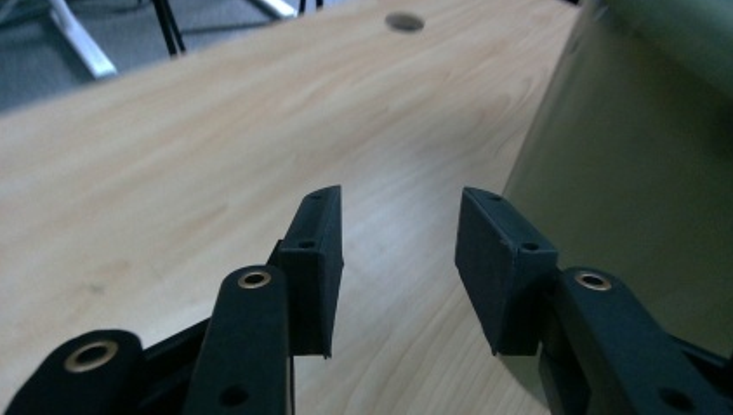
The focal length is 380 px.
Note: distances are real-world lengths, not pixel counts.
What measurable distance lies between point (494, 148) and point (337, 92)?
15.7 cm

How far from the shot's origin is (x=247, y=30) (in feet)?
5.017

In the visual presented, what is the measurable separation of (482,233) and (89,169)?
310 millimetres

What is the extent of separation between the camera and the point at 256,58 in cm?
39.4

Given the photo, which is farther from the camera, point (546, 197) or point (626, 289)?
point (546, 197)

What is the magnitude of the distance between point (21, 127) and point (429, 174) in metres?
0.335

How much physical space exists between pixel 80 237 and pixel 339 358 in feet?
0.627

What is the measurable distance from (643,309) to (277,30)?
45.4cm

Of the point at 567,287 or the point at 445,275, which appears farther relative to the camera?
the point at 445,275

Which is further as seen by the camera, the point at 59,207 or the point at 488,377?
the point at 59,207

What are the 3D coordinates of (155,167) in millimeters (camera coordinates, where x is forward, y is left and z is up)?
(292, 164, 31)

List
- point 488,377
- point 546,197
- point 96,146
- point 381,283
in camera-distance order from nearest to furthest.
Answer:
point 546,197
point 488,377
point 381,283
point 96,146

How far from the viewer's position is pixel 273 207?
0.278 metres

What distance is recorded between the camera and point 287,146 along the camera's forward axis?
0.318m

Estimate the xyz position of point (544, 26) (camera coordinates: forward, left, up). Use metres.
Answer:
(0.494, -0.235, 0.238)

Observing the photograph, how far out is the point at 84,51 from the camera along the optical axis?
4.358 feet

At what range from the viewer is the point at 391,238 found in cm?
27.1

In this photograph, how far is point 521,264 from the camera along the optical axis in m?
0.074

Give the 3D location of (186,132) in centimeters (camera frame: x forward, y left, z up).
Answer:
(31.8, 15.2, 6.3)

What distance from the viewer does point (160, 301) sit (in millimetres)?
229

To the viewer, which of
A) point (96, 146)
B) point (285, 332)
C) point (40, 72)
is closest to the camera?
point (285, 332)

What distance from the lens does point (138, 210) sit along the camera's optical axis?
0.267 m

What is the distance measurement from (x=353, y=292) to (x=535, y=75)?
33.4 centimetres
